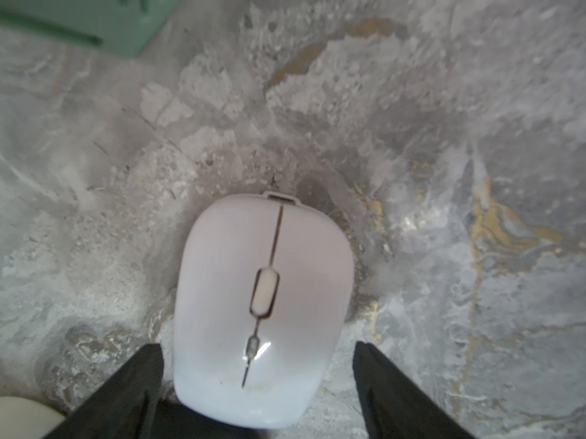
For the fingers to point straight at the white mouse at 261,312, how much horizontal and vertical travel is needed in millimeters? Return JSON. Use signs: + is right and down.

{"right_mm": 0, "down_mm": -28}

